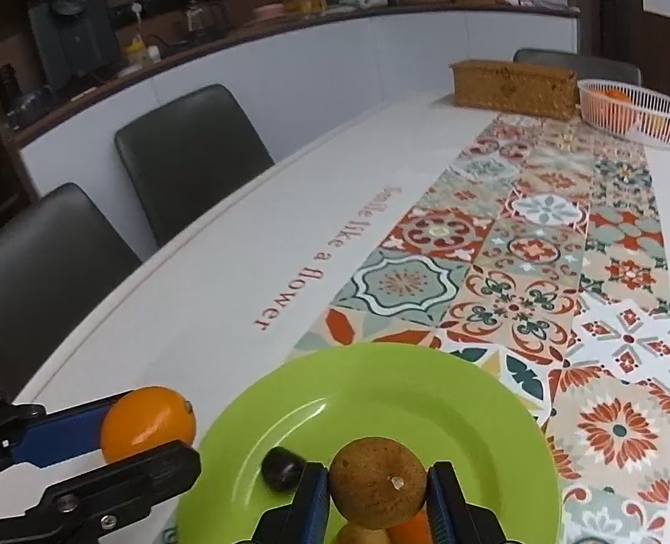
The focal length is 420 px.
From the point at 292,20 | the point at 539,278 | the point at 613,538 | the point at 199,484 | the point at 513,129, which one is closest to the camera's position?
the point at 613,538

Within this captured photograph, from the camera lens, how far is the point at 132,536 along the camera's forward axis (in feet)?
0.705

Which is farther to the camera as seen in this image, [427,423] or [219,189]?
[219,189]

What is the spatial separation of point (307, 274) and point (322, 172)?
267 millimetres

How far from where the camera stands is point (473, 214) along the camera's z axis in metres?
0.444

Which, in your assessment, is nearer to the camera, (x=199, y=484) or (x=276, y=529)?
(x=276, y=529)

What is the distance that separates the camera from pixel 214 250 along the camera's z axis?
495mm

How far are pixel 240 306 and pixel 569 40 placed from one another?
1.679 metres

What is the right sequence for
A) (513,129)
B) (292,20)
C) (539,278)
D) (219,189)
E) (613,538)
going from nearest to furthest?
(613,538)
(539,278)
(513,129)
(219,189)
(292,20)

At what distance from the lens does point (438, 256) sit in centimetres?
38.9

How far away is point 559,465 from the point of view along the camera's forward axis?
19.8 cm

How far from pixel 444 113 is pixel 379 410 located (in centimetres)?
71.5

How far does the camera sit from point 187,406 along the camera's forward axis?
0.434ft

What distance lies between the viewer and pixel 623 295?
300 mm

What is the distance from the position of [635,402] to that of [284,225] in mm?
413

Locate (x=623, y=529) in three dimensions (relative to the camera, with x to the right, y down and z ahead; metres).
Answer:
(0.159, 0.134, 0.155)

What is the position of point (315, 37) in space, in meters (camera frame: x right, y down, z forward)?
(-0.092, -0.895, 1.393)

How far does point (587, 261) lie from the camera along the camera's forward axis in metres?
0.344

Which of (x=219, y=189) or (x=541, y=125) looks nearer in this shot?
(x=541, y=125)

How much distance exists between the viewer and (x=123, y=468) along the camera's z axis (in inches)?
3.96

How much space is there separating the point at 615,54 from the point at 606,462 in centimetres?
215.5

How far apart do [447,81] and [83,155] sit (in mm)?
1464

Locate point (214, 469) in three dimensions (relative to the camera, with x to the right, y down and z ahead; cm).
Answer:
(-7.8, 11.8, 22.9)
